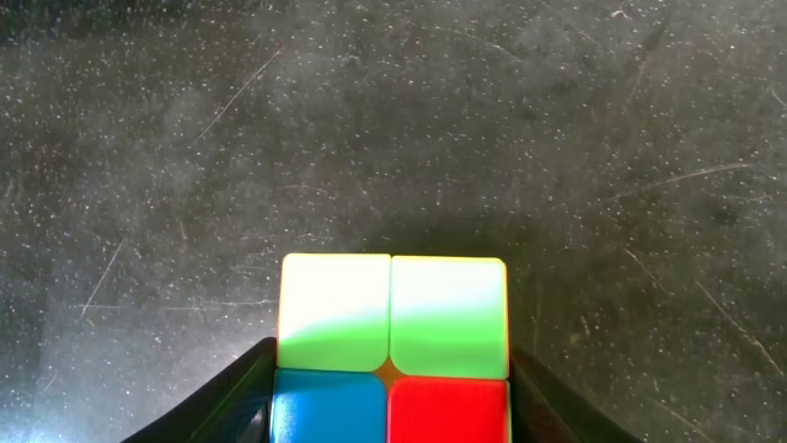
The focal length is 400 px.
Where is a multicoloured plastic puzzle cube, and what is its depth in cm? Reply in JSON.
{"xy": [394, 313], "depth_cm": 8.5}
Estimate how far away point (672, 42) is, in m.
0.145
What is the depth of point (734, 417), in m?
0.119
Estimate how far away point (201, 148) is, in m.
0.156
